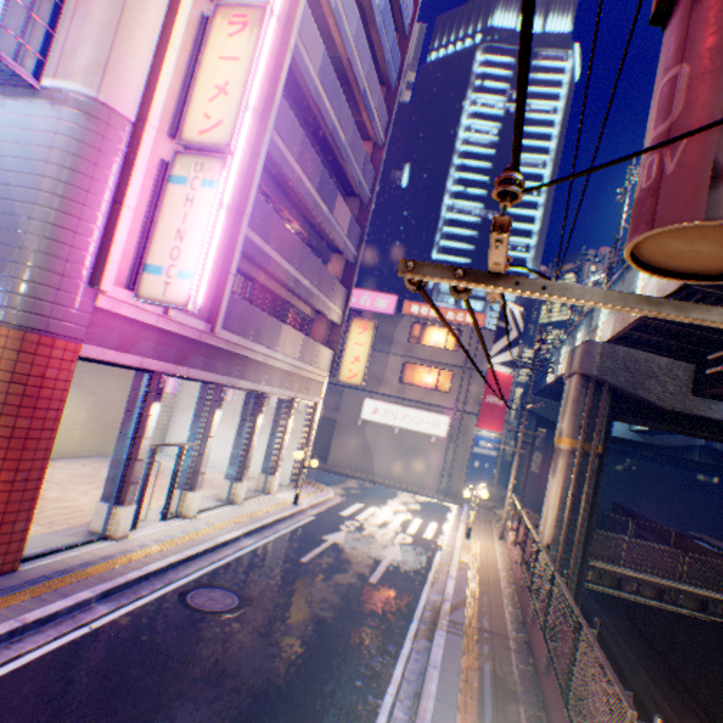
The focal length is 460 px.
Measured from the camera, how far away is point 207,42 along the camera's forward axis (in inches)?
425

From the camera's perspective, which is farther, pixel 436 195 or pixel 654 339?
pixel 436 195

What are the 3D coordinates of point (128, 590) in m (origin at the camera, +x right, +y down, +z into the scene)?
(-4.70, 4.67, 9.60)

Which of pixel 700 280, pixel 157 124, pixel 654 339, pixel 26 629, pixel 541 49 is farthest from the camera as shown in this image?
pixel 541 49

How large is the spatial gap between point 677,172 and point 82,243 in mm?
9969

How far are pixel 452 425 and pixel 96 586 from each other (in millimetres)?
24351

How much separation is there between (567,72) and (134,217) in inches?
2795

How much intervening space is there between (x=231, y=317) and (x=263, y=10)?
752 cm

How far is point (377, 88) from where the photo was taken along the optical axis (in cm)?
2204

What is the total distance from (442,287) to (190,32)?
52.8 metres

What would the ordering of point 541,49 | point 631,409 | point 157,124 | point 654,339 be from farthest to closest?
point 541,49 > point 631,409 > point 654,339 > point 157,124

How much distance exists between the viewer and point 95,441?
20.2 meters

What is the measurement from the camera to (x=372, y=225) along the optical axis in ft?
214

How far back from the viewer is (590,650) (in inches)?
233

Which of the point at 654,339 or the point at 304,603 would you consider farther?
the point at 654,339

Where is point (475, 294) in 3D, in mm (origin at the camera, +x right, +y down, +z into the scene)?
(15295, -8772, 60116)

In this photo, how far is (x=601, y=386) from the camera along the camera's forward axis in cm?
1846

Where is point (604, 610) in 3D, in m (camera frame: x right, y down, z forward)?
(17.81, 18.21, 31.64)

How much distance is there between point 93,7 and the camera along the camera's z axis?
939cm

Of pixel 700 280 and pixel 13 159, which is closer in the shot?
pixel 700 280

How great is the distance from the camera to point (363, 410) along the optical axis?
3255cm

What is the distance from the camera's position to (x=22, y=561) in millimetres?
9544

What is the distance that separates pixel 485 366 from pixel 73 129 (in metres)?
26.7
